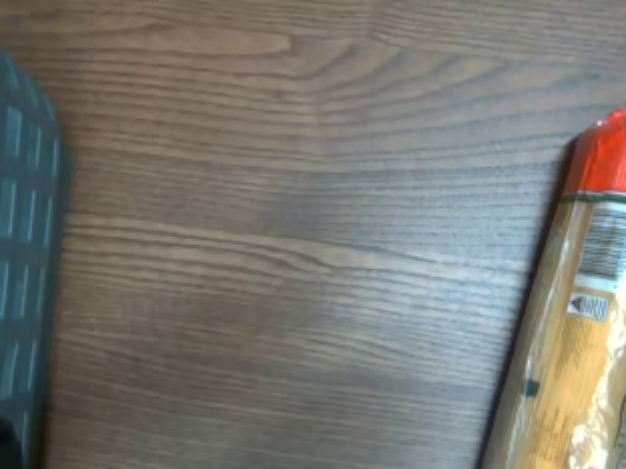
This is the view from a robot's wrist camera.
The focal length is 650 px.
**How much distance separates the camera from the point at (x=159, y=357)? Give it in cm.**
37.2 cm.

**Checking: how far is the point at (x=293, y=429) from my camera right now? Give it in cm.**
36.2 cm.

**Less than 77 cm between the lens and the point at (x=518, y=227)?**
Yes.

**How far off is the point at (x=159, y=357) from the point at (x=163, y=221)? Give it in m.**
0.077 m.

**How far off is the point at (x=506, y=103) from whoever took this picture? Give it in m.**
0.376 m.

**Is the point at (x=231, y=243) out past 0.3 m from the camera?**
Yes.

